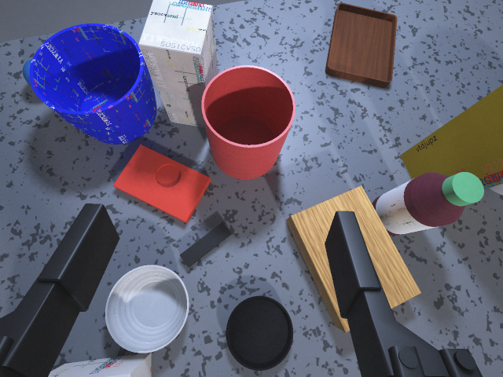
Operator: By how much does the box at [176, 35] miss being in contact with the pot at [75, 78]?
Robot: 1.4 centimetres
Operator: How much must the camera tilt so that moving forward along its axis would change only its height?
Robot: 17°
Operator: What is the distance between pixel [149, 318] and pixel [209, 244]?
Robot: 10.8 centimetres
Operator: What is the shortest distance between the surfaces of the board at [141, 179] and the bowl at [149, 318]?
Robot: 5.9 centimetres
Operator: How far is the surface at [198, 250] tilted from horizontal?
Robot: 0°
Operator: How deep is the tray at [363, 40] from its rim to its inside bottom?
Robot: 1.1 centimetres
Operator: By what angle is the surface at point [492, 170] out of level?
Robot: 90°
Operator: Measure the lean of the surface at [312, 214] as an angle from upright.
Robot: 90°
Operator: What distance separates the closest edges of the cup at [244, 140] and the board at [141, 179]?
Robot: 2.0 centimetres
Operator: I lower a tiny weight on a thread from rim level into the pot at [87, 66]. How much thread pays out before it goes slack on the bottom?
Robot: 8.4 centimetres
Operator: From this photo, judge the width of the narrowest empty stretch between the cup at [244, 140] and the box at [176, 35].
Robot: 0.6 centimetres
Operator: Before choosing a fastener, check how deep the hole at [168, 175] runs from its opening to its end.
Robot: 0.3 centimetres
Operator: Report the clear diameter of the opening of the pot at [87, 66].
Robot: 11.5 centimetres
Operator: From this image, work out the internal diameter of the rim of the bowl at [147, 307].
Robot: 8.5 centimetres
